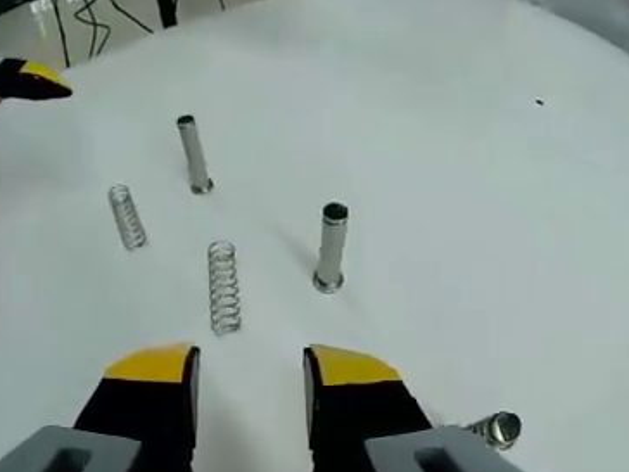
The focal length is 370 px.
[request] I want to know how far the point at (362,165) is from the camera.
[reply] 290 millimeters
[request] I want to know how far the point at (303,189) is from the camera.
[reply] 268 millimeters
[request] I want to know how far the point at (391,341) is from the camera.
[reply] 191 millimeters
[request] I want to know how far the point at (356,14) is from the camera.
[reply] 607 millimeters
